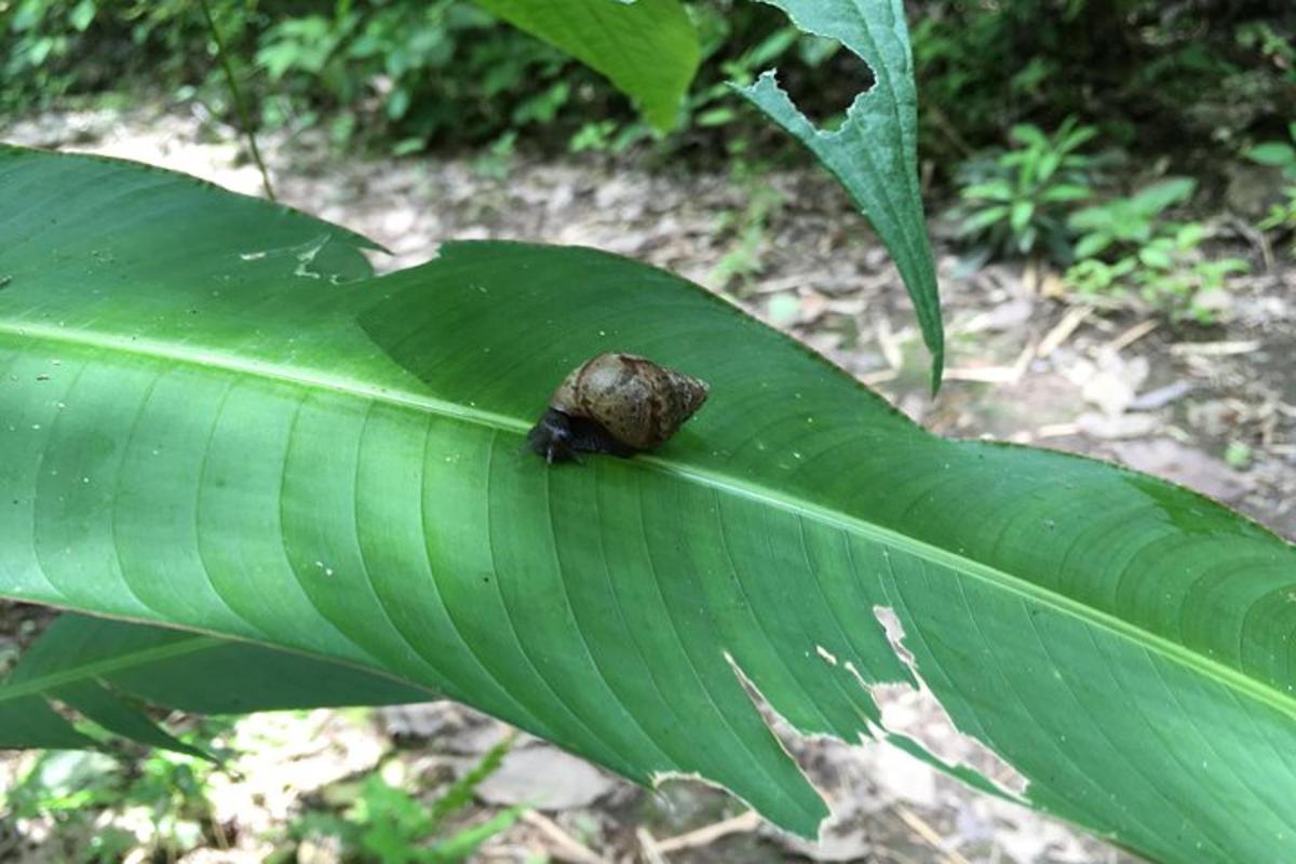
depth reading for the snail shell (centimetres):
32
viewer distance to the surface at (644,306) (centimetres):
36
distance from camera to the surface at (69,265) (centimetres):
35
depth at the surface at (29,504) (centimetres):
32
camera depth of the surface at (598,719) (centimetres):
30
